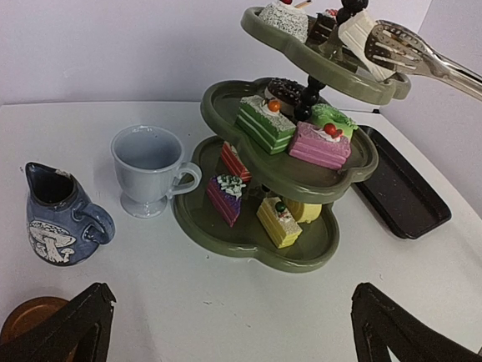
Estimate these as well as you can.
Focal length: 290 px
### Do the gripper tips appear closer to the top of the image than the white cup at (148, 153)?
No.

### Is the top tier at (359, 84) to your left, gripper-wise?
No.

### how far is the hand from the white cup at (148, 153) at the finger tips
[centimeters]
29.4

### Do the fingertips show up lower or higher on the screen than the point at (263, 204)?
Lower.

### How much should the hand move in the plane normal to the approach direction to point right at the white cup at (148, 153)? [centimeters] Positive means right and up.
-11.1, -6.1

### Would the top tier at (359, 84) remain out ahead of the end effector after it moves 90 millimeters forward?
Yes.

